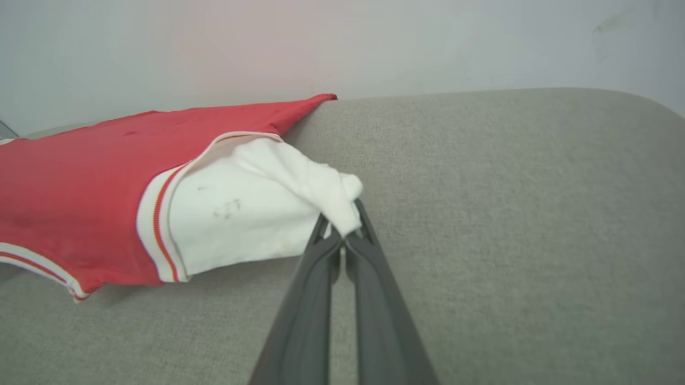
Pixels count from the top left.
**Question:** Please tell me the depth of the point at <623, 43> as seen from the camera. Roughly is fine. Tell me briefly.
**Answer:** Depth: 38 centimeters.

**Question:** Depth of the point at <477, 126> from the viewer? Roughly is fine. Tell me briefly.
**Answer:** I'd say 26 centimeters.

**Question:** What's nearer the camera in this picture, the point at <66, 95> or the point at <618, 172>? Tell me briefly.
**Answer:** The closer one is the point at <618, 172>.

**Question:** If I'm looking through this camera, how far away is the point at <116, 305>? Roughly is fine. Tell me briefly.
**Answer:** Somewhere near 17 centimeters.

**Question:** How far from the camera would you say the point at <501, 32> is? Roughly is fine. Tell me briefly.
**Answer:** Around 40 centimeters.

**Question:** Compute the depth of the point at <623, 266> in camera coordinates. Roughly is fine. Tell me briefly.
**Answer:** I'd estimate 15 centimeters.

